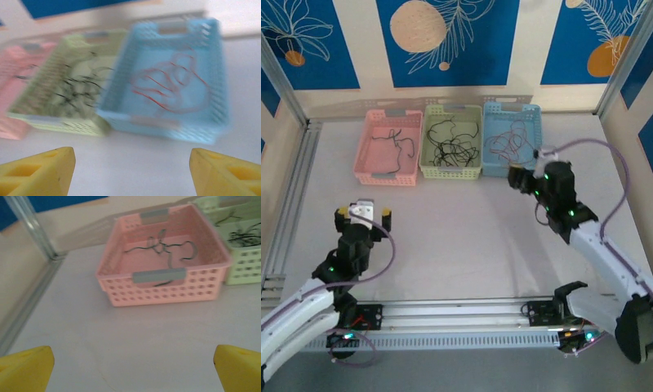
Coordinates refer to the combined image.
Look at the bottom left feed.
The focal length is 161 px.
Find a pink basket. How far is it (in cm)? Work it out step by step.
Location: (163, 292)
Endpoints: (101, 259), (227, 250)
Size in the image = √((227 - 101)² + (259 - 250)²) = 126 px
True size ≈ 21.1 cm
Depth = focal length × true size / size in the image = 161 × 21.1 / 126 = 27.0 cm
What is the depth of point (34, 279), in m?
0.516
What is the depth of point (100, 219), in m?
0.533
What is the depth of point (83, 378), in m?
0.230
